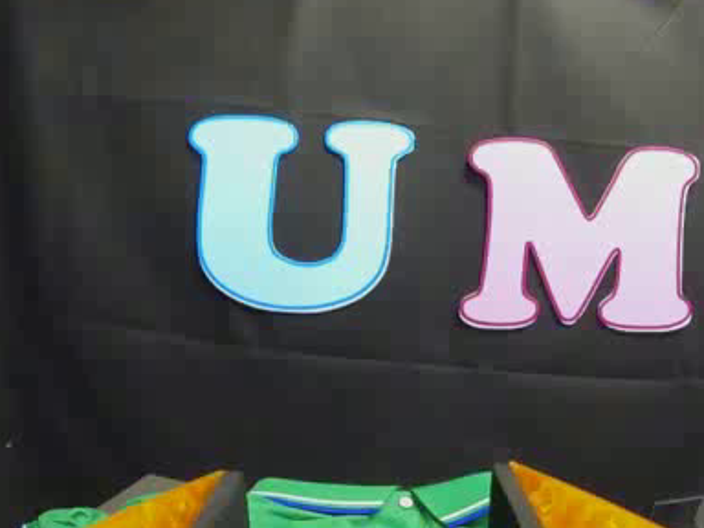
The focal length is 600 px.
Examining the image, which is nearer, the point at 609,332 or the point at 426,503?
the point at 426,503

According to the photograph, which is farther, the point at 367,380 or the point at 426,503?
the point at 367,380

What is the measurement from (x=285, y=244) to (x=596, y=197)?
467 mm

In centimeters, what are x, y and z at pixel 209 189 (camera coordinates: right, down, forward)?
(-21.2, -12.4, 86.9)

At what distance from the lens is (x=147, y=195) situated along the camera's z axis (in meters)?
0.875

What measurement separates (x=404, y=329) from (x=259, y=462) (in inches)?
12.71

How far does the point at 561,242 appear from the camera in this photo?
33.02 inches

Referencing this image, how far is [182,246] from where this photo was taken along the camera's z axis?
872mm

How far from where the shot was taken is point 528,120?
84.6 cm

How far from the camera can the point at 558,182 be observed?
2.757 ft

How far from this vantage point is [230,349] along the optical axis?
2.847ft

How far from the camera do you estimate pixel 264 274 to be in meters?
0.865

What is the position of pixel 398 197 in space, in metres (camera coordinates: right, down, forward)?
(0.067, -0.110, 0.858)

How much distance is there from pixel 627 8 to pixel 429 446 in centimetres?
85.8

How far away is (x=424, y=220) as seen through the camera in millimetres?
855

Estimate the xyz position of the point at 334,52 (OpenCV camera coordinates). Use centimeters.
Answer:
(-2.9, -36.9, 86.5)

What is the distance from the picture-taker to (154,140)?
875mm

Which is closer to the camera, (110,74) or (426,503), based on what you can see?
(426,503)

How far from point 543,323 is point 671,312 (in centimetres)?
20.7

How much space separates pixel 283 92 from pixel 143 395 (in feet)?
1.882

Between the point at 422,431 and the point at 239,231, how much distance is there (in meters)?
0.428
